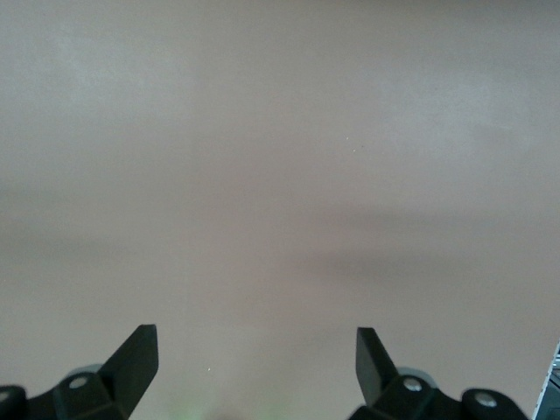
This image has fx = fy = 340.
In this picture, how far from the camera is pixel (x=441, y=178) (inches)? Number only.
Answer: 22.6
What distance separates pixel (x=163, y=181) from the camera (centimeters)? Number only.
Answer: 54.5
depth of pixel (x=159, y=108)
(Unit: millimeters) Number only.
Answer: 518
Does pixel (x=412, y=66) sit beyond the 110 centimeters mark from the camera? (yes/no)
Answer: No
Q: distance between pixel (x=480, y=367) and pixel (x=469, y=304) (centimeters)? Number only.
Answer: 14.8
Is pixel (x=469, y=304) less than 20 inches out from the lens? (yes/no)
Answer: No
